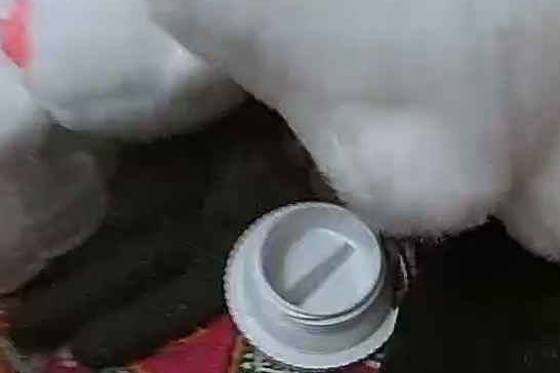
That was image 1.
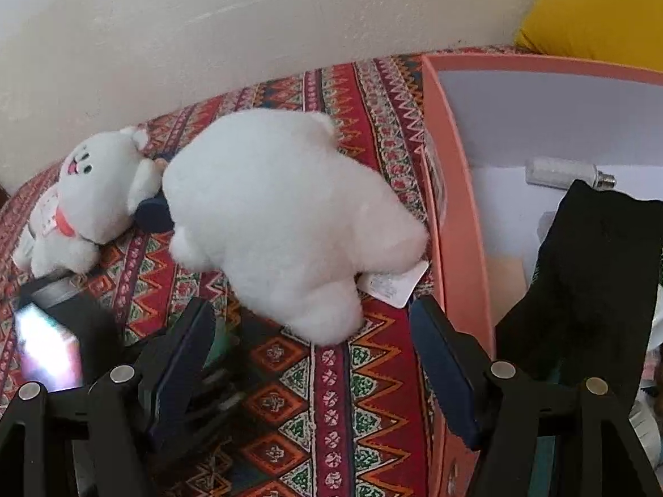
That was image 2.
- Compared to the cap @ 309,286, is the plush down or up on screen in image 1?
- up
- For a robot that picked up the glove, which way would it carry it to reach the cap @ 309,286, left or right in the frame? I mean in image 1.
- left
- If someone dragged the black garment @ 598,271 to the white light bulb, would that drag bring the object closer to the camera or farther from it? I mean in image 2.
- farther
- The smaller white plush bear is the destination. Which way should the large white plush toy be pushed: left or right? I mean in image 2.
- left
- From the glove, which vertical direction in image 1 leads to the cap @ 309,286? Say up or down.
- up
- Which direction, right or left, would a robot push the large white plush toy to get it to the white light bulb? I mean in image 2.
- right
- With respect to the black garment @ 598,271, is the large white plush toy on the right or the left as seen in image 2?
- left
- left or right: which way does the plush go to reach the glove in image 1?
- right
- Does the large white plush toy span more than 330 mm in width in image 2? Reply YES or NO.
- NO
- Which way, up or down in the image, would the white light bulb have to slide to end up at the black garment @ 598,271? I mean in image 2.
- down
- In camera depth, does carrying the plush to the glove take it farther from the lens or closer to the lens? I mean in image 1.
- farther
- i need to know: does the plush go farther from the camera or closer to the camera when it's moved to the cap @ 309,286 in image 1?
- farther
